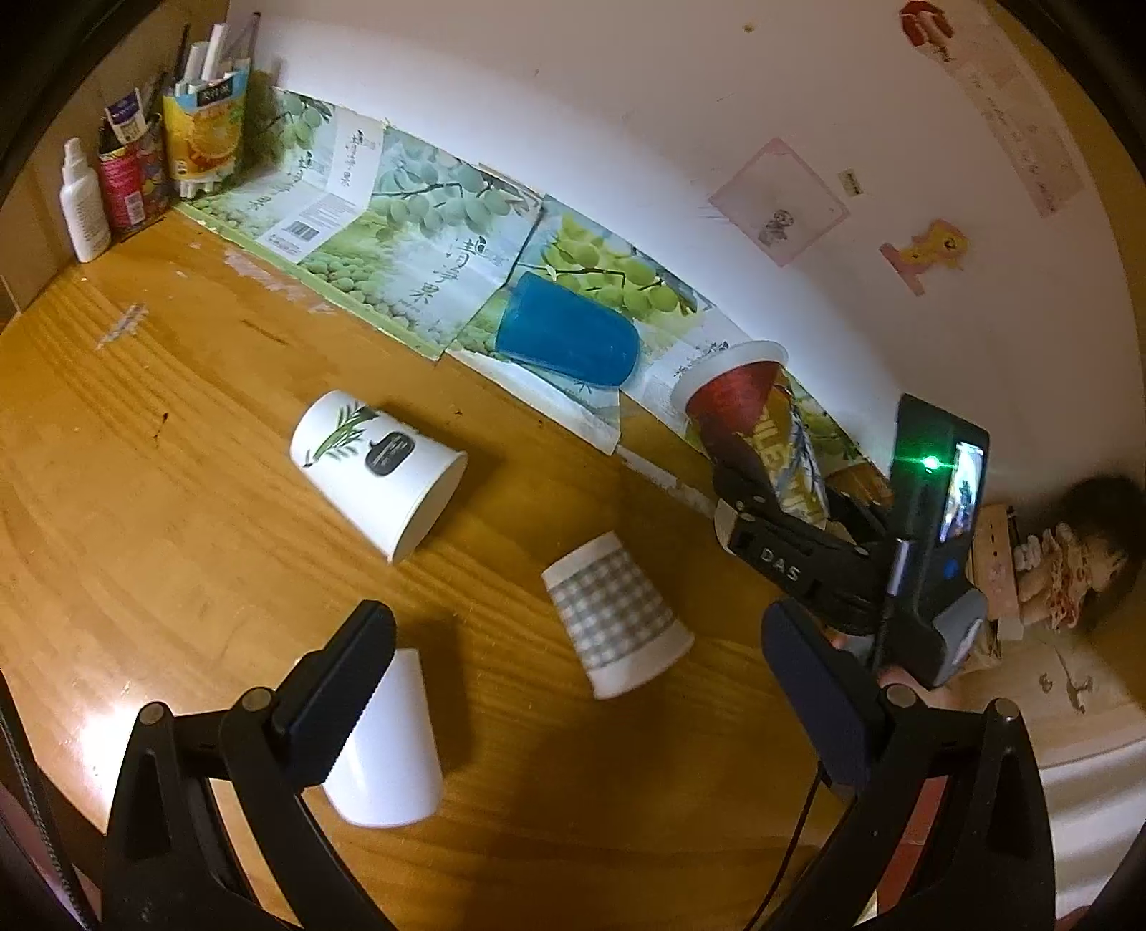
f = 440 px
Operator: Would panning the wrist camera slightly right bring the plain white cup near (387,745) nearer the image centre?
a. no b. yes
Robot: a. no
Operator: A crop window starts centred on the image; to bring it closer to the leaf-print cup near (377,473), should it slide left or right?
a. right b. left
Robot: b. left
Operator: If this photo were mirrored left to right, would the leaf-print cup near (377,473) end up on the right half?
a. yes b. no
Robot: a. yes
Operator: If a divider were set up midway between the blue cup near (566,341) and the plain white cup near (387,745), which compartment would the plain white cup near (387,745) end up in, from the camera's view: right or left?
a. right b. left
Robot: b. left
